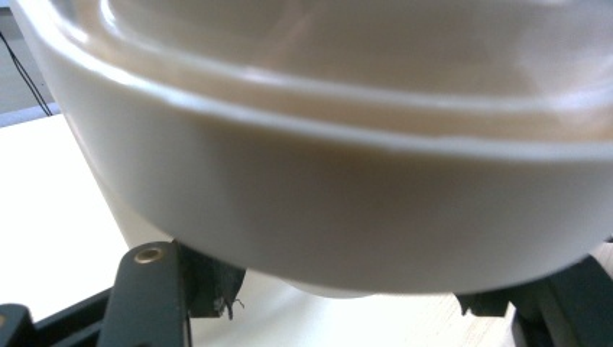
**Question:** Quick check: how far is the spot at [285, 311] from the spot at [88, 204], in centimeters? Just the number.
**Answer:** 21.9

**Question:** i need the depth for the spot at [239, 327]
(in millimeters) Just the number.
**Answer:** 193

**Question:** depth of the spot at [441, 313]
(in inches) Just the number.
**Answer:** 8.1

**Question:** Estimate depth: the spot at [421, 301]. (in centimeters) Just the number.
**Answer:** 21.0

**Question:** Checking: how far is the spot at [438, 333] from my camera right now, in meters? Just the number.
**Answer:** 0.193

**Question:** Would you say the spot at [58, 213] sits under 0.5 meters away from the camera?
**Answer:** yes

